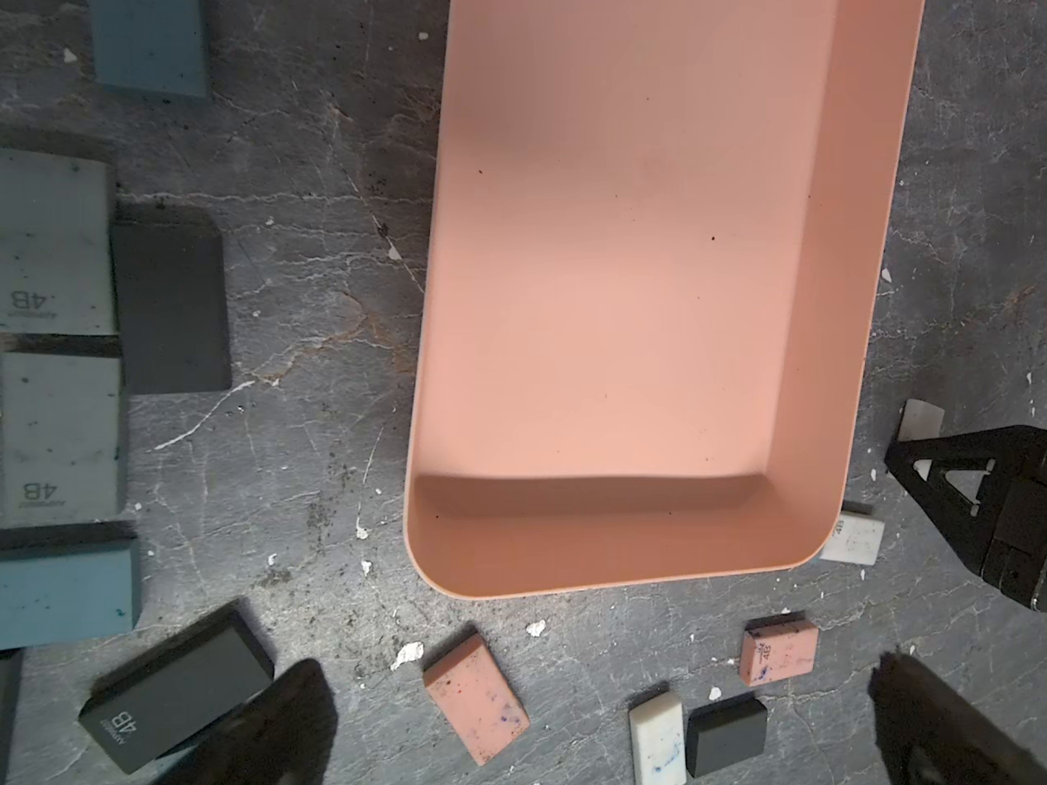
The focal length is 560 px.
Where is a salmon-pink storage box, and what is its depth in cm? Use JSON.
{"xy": [681, 54], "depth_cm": 22.1}
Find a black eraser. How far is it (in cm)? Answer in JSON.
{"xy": [190, 681], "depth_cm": 17.3}
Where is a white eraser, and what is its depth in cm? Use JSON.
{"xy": [659, 715], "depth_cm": 25.7}
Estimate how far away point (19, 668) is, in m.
0.16
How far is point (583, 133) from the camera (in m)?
0.21
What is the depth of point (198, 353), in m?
0.16
